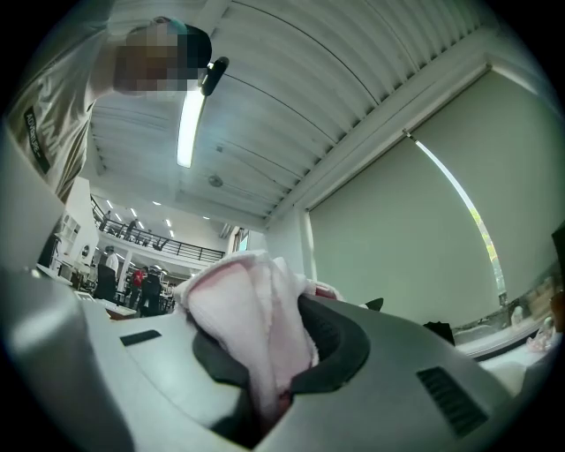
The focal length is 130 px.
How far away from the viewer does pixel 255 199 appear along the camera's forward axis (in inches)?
100.24

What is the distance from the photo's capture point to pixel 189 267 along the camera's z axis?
653.8 cm

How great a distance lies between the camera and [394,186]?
3.679ft

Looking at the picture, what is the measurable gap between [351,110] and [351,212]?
4.094ft

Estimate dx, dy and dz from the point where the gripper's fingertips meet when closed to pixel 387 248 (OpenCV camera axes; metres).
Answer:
(0.988, 0.153, 0.961)

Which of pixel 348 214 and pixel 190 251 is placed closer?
pixel 348 214

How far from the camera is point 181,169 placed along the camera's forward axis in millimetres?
1774

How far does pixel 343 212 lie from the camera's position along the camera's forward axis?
5.386 feet

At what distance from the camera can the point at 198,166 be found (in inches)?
70.63

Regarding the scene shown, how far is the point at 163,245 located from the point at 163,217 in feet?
5.62

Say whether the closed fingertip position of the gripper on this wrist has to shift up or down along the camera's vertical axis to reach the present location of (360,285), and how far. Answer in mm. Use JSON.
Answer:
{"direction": "down", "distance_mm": 550}

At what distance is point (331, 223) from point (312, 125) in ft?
4.24

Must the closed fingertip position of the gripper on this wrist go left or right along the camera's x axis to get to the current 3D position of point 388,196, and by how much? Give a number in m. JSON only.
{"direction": "right", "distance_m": 1.091}

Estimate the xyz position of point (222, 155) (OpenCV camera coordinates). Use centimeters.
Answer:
(-88.0, -102.3, 169.5)

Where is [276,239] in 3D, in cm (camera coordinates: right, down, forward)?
(-13.9, 24.9, 253.9)

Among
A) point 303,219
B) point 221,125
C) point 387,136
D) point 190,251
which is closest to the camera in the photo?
point 387,136

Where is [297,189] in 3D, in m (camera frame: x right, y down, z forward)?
(0.222, -0.637, 2.220)

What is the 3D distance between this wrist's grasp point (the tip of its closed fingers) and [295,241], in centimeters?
192.6

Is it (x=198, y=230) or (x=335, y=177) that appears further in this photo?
(x=198, y=230)

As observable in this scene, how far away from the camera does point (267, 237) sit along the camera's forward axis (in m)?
3.00

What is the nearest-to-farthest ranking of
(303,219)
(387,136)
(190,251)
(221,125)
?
1. (387,136)
2. (221,125)
3. (303,219)
4. (190,251)

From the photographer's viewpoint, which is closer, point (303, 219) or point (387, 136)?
point (387, 136)

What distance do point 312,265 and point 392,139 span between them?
1876 millimetres

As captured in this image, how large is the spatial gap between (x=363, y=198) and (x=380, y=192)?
21.0 centimetres

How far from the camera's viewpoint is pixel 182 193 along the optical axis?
7.444ft

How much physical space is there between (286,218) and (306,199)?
21.22 inches

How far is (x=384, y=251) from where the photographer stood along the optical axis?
109.0cm
